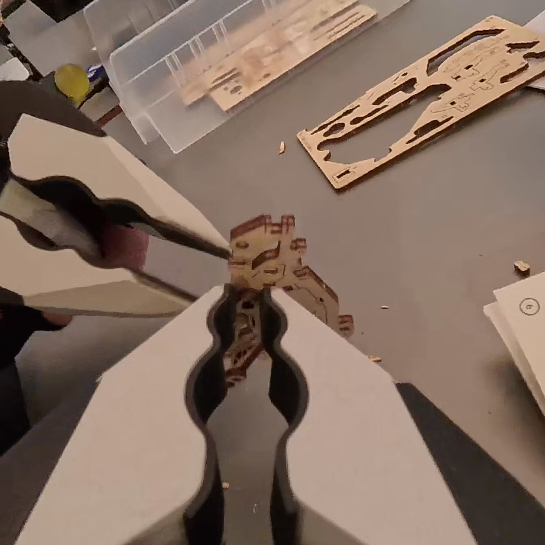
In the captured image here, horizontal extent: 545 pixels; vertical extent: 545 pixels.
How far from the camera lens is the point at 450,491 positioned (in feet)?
0.230

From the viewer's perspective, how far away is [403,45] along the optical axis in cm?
44.0

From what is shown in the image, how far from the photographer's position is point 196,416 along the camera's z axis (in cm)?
8.4

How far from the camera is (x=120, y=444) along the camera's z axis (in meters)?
0.075

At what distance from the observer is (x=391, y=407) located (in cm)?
8.7

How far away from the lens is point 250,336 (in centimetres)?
15.6

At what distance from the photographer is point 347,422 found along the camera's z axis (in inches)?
3.26

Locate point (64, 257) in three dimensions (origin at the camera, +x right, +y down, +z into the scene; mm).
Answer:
(-74, -3, 167)

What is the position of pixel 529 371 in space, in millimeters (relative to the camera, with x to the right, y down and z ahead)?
(98, 40, 185)

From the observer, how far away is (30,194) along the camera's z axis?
0.201 m
